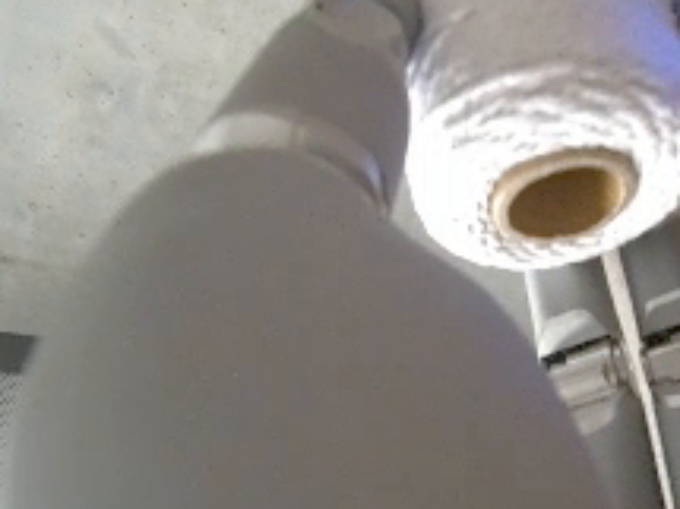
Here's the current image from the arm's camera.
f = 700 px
[request] Please estimate how far the point at 137,109 lies from the spool at 532,26. In centimeters, please.
[reply] 105.6 cm or so.
[request] the depth at the spool at 532,26? In centimeters, please.
[reply] It's about 10.4 cm away.
[request] Estimate the camera's range to the point at 668,184. In centimeters, please.
[reply] About 10.8 cm.
